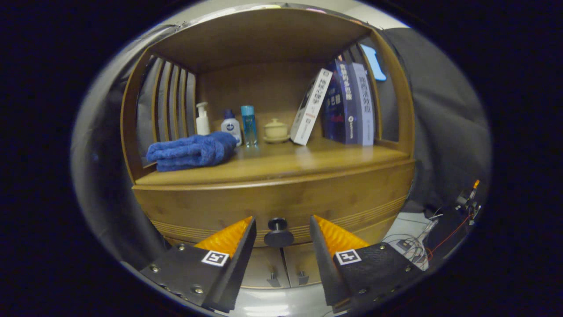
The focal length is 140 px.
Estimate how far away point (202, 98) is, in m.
0.438
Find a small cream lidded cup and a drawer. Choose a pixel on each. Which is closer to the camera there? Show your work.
Small cream lidded cup: pixel (276, 130), depth ≈ 40.7 cm
Drawer: pixel (272, 205), depth ≈ 18.3 cm
Comparison: 18.3 < 40.7
Closer: drawer
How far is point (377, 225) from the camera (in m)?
0.234
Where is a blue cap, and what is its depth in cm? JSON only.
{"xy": [228, 114], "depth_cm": 41.6}
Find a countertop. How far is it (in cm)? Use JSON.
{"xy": [281, 165], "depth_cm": 20.7}
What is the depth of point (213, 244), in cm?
8.5
